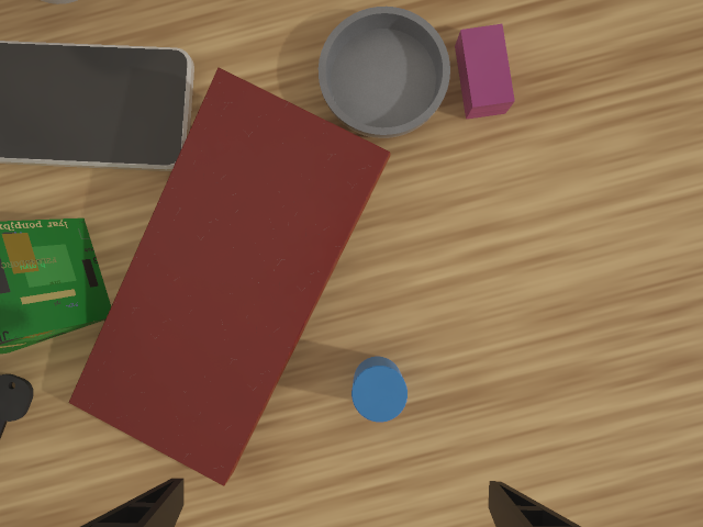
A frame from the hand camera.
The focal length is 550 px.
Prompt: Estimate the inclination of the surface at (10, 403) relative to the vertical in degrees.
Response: 90°

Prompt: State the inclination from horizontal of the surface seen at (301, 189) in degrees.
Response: 9°

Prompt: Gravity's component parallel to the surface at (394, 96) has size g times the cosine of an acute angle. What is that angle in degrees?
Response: 90°

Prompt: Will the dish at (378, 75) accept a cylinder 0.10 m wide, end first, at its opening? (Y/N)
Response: N

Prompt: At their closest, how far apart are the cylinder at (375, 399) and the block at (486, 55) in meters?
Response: 0.14 m

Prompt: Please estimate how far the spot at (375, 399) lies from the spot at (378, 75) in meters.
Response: 0.18 m

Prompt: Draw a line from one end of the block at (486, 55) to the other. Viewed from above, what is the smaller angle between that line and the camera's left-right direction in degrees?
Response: 82°

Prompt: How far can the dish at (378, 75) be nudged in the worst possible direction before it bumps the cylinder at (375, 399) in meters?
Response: 0.12 m

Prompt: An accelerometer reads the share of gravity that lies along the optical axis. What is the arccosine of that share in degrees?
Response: 4°

